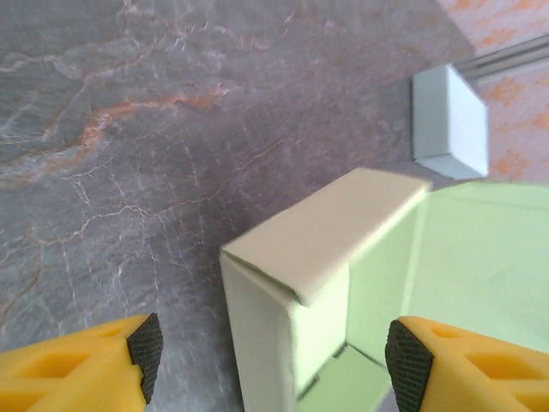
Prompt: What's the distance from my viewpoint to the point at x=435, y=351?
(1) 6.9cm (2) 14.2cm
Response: (1) 6.9cm

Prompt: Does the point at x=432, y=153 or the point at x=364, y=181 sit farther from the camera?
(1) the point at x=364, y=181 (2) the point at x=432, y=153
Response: (2) the point at x=432, y=153

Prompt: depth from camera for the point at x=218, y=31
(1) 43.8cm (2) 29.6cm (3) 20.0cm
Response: (3) 20.0cm

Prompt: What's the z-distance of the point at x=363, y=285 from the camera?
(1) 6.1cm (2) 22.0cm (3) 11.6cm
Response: (2) 22.0cm

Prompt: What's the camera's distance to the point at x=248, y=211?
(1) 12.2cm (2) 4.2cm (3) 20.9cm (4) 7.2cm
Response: (3) 20.9cm

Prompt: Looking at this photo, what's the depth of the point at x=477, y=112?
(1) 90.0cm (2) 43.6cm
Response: (2) 43.6cm

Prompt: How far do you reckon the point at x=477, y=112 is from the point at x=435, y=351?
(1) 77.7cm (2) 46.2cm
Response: (2) 46.2cm

